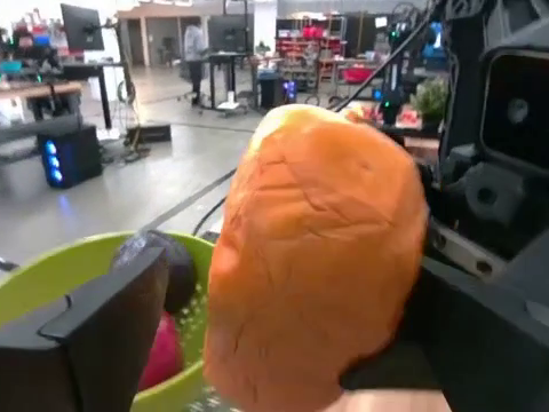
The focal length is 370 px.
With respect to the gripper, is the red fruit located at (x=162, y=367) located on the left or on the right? left
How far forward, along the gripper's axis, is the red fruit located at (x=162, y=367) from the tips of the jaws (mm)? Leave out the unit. 63
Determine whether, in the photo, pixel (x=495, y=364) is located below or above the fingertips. below
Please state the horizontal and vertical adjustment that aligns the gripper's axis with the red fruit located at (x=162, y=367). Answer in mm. left: 59, down: 95
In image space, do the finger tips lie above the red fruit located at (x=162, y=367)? yes
